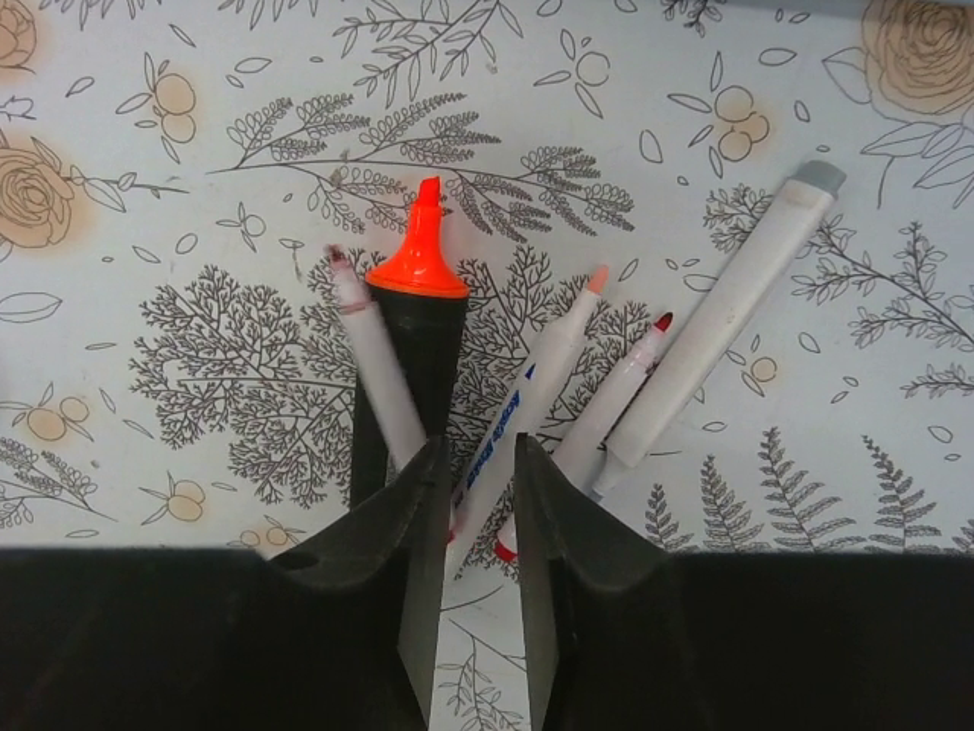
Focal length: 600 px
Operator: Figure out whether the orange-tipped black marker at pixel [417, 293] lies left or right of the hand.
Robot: left
